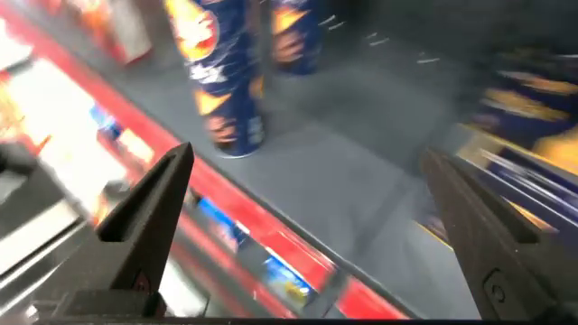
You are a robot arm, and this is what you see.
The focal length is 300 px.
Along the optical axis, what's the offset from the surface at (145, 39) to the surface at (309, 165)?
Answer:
Roughly -13.5 centimeters.
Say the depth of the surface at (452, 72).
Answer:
Roughly 41.6 centimeters.
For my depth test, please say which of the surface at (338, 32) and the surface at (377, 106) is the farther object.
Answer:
The surface at (338, 32).
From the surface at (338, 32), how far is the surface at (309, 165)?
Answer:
Roughly 27.1 centimeters.
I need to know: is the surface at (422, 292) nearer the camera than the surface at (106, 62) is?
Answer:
Yes.
